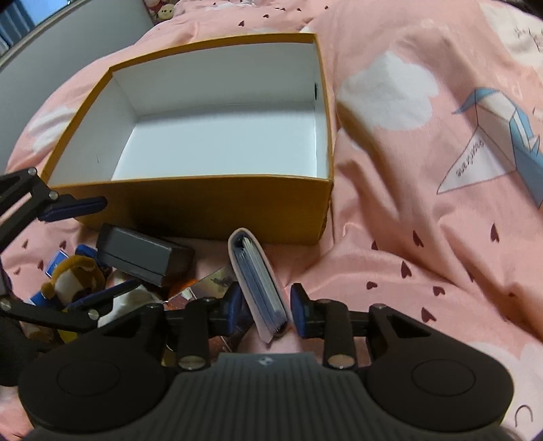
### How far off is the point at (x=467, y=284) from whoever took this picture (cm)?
roughly 15.0 cm

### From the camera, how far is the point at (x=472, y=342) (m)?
roughly 0.109 m

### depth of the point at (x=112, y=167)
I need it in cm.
roughly 32.1 cm

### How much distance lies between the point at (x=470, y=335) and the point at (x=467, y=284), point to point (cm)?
roughly 5.1 cm

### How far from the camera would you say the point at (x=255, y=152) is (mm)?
roughly 313 mm

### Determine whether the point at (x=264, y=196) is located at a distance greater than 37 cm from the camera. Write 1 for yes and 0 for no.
0

